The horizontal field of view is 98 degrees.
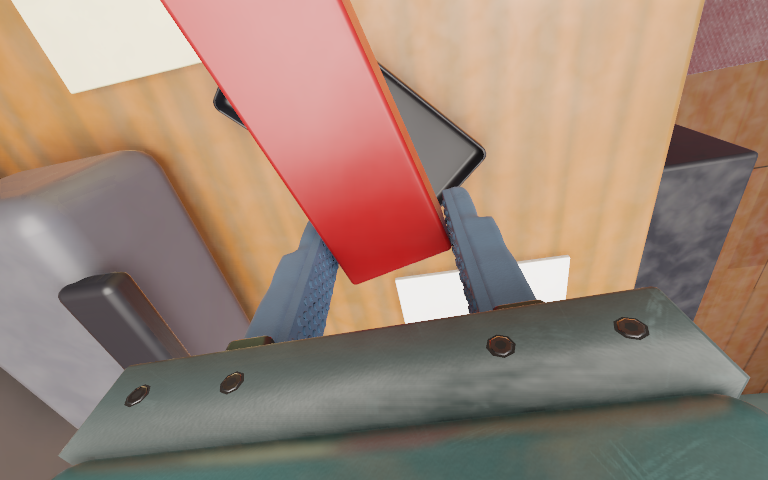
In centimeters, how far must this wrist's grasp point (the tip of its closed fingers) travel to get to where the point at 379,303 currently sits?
40.2

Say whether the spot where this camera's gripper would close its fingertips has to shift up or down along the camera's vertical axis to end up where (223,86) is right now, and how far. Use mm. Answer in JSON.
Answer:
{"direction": "up", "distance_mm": 38}

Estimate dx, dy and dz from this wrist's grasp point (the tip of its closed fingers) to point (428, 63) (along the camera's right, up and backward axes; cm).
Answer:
(4.5, 17.8, -20.2)

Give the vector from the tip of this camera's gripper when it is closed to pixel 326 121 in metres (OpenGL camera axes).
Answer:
(-0.021, 0.029, 0.046)

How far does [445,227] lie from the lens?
0.136 metres

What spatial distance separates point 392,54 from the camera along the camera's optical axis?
351 mm

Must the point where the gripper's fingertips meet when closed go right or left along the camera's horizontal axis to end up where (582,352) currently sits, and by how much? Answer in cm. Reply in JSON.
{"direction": "right", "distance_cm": 2.9}

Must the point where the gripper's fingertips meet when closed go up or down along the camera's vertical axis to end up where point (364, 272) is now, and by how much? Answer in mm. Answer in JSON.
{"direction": "down", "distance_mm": 22}

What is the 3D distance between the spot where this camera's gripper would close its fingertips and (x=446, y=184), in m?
0.287

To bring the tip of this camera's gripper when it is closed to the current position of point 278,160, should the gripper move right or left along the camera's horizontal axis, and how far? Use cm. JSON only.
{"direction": "left", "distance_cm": 3.8}

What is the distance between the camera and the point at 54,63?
0.364m

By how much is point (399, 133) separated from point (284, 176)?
42 millimetres

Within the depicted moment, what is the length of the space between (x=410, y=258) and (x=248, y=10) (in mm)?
95

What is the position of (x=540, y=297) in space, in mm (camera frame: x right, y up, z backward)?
(238, -87, -509)

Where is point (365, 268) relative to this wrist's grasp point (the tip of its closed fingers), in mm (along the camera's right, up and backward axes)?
(-10, -21, 16)

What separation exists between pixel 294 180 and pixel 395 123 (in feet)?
0.131

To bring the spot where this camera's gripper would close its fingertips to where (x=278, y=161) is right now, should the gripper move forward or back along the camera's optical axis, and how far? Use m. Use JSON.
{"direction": "back", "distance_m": 0.039}

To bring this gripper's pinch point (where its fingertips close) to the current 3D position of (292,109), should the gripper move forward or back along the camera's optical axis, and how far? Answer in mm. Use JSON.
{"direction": "back", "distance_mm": 48}

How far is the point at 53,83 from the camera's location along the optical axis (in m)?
0.379

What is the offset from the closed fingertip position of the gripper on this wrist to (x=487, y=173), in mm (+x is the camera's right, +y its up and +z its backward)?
(126, 74, -264)
